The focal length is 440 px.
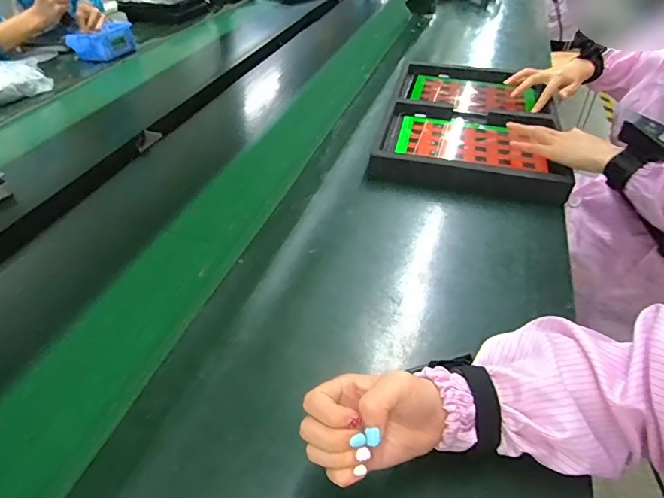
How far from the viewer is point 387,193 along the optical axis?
683 millimetres

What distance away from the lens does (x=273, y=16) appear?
1.561m

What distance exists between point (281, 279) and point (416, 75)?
2.066 ft

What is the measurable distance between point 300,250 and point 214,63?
113.9cm

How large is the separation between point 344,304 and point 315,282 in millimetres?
46

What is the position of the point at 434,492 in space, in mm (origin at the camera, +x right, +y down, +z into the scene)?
(81, 195, 357)

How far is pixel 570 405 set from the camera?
33.8cm

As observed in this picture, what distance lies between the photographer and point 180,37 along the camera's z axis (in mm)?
1294

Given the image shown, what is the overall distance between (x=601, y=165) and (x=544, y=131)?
0.100m

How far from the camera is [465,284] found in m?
0.534

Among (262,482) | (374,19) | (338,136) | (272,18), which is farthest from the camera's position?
(272,18)

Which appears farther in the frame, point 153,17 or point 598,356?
point 153,17

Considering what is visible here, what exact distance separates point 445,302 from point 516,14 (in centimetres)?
129.8

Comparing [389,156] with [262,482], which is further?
[389,156]

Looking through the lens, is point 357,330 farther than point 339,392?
Yes

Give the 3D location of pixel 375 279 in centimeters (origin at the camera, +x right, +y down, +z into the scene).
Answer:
(5.2, 3.7, 53.6)

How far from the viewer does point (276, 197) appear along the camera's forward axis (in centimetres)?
64.2

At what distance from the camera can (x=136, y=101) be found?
131.7cm

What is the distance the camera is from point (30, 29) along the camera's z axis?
1.100 meters

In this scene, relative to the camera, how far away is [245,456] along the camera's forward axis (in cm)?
36.6

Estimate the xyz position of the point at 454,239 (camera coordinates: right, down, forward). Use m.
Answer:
(0.163, -0.012, 0.595)

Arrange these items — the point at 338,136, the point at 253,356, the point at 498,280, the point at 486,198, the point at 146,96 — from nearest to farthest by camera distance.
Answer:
1. the point at 253,356
2. the point at 498,280
3. the point at 486,198
4. the point at 338,136
5. the point at 146,96

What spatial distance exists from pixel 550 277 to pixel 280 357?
0.344m
